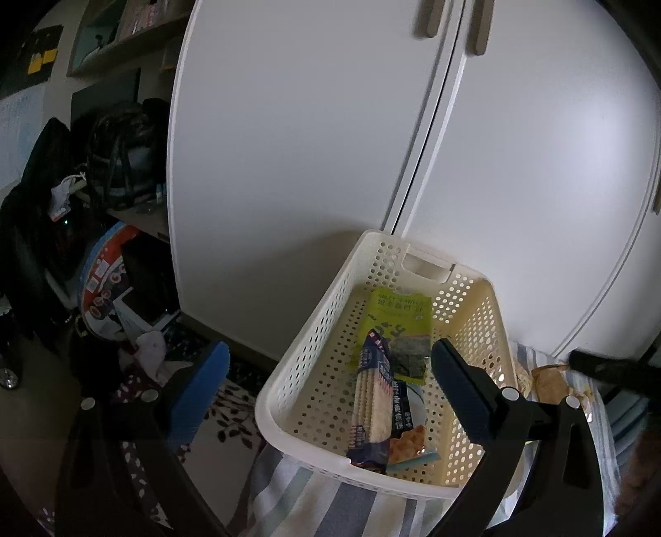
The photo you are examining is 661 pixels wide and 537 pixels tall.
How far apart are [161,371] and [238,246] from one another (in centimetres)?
41.9

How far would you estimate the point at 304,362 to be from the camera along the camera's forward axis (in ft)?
0.601

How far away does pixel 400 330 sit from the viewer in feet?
0.898

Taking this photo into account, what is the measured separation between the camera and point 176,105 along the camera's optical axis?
0.335 metres

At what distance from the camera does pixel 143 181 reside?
593 millimetres

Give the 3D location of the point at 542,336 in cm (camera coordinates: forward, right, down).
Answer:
(33.9, 39.9, 12.2)

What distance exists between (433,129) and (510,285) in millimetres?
256

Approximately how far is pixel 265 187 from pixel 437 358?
350mm

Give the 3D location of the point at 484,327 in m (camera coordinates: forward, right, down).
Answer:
(0.257, 0.186, 0.067)

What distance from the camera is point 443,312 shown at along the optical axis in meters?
0.345

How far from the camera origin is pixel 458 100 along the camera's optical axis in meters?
0.230

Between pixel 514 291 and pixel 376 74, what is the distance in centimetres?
36.9

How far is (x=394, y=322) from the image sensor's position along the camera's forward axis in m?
0.286

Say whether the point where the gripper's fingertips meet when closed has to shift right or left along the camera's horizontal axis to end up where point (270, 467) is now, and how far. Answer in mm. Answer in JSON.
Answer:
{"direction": "left", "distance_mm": 48}

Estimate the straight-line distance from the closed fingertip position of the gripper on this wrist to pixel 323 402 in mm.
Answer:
140

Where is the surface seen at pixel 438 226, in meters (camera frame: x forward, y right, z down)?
(0.323, 0.151, -0.059)

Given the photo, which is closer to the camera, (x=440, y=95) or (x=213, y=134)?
(x=440, y=95)

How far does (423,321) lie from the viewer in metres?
0.288

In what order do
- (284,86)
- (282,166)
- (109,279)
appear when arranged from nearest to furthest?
1. (284,86)
2. (282,166)
3. (109,279)

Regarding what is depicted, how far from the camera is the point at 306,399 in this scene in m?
0.231

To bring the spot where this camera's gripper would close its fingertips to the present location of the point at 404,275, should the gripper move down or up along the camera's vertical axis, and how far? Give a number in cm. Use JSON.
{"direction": "up", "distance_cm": 2.8}

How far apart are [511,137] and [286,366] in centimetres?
34.9

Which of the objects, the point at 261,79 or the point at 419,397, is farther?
the point at 261,79

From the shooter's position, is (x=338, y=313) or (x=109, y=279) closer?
(x=338, y=313)

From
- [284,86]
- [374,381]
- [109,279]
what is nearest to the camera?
[374,381]

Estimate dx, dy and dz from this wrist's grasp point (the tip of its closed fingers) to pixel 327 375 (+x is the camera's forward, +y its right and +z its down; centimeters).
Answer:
(12.7, 0.1, 7.7)

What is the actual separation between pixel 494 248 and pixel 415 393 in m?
0.230
